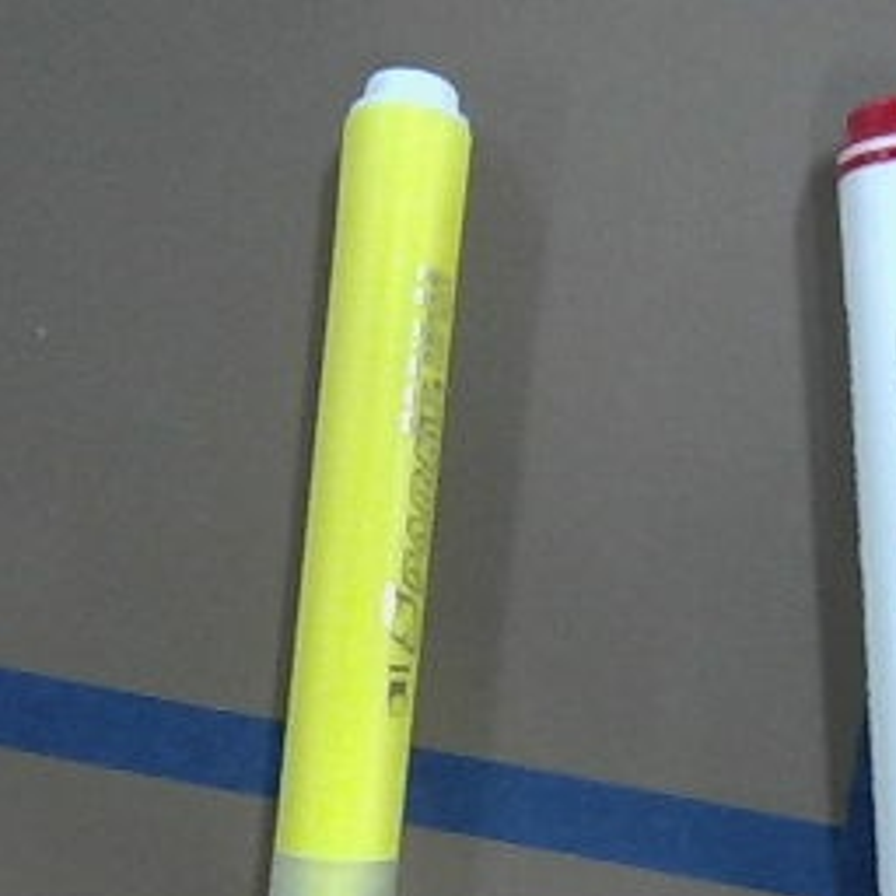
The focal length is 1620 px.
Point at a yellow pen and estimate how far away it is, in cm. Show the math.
Position in the image: (404, 173)
Edges: (299, 606), (421, 619)
Size in the image = √((421 − 299)² + (619 − 606)²) = 123 px
Actual size ≈ 1.5 cm
Distance = focal length × actual size ÷ size in the image = 1620 × 1.5 ÷ 123 = 19.8 cm
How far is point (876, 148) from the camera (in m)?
0.198
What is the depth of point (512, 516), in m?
0.210
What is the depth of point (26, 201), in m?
0.211
